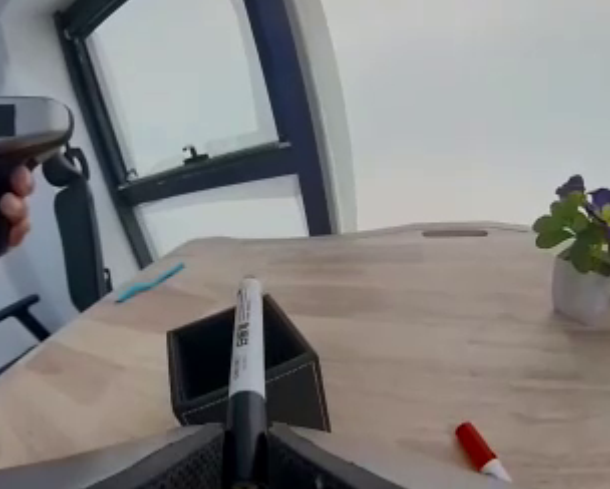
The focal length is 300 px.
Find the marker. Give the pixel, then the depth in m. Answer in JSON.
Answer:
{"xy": [243, 363], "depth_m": 0.119}

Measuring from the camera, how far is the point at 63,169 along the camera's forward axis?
710mm

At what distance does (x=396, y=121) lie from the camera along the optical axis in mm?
853

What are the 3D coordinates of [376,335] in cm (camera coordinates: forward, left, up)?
(34.0, -8.4, -10.3)

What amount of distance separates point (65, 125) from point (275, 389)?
199 millimetres

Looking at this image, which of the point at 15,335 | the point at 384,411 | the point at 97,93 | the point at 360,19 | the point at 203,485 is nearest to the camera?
the point at 203,485

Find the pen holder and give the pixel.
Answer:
(201, 391)

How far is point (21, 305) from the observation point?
845mm

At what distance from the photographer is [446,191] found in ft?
2.910

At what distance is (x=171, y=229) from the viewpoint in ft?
4.087

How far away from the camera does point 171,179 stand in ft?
3.654

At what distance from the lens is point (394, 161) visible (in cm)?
90.3

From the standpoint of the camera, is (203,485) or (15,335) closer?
(203,485)

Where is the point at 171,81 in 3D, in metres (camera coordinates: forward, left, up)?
(0.989, 0.465, 0.619)

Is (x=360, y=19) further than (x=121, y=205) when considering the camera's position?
No

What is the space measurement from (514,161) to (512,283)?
57.8 cm

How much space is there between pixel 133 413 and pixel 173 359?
17.3 cm

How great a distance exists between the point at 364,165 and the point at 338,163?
81 mm

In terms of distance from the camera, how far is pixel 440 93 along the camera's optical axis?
30.88 inches
